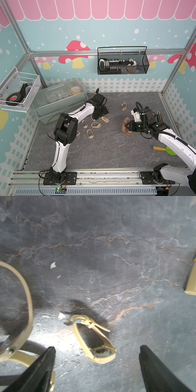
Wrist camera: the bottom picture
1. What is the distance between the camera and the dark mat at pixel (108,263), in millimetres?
about 137 mm
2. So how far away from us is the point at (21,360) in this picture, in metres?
about 0.111 m
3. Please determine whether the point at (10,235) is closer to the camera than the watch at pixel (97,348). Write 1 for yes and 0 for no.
1
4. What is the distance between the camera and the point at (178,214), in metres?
about 0.162 m
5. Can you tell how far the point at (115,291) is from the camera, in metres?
about 0.152 m
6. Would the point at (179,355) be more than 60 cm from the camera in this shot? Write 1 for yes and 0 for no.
0
